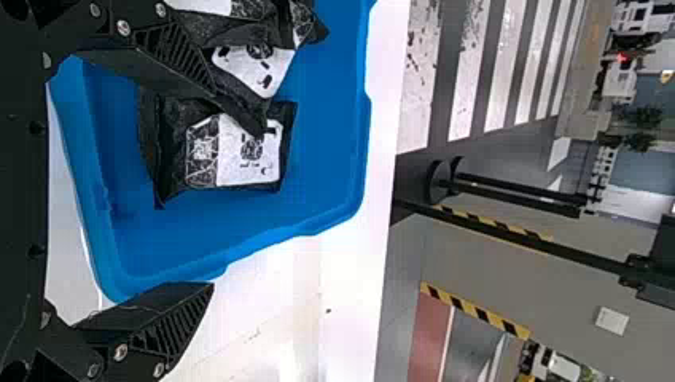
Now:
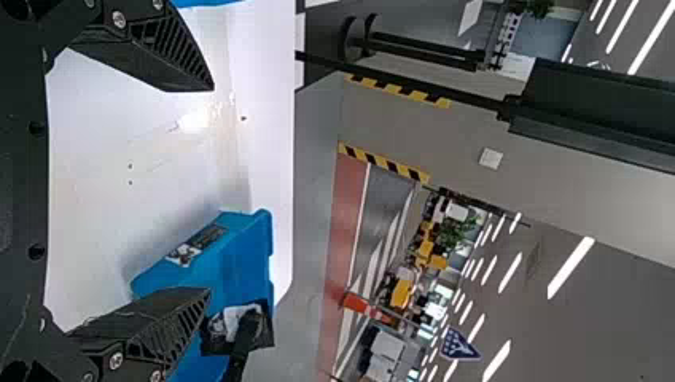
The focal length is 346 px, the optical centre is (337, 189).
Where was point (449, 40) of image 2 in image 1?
[539, 174]
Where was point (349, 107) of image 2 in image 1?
[433, 245]
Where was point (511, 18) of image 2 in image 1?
[606, 151]
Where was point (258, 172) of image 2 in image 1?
[339, 367]
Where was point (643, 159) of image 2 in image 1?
out of view
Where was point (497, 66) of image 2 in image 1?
[595, 198]
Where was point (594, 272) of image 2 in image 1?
out of view
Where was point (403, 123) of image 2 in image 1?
[494, 267]
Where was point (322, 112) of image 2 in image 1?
[405, 250]
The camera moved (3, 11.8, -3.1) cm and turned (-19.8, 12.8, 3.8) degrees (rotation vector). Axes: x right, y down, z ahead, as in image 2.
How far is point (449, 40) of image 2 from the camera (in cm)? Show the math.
Match in image 1: (539, 174)
Lens distortion: small
Without the rotation = (539, 174) rotated by (19.8, -12.8, -3.8) degrees = (452, 44)
Shift in y = 44 - 40 = 4 px, too small to triangulate
Depth ≈ 557.3 cm
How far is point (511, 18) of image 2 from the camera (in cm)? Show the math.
Match in image 1: (606, 151)
Lens distortion: small
Without the rotation = (606, 151) rotated by (19.8, -12.8, -3.8) degrees = (512, 19)
Shift in x = 512 - 511 = 1 px, too small to triangulate
Depth ≈ 1068.1 cm
